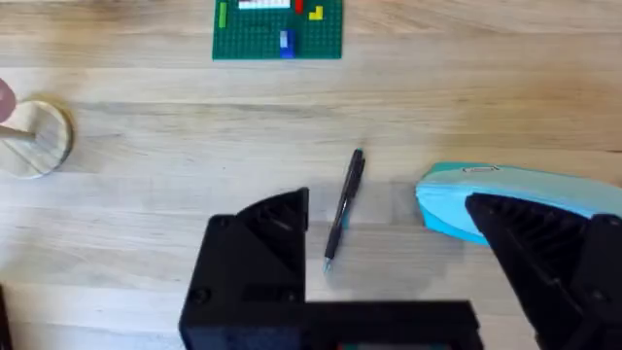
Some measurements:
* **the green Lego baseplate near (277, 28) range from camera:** 438 millimetres
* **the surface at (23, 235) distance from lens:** 436 millimetres
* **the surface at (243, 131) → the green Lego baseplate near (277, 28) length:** 135 millimetres
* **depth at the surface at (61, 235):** 431 millimetres
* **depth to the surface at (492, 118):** 405 millimetres
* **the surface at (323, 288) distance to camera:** 395 millimetres
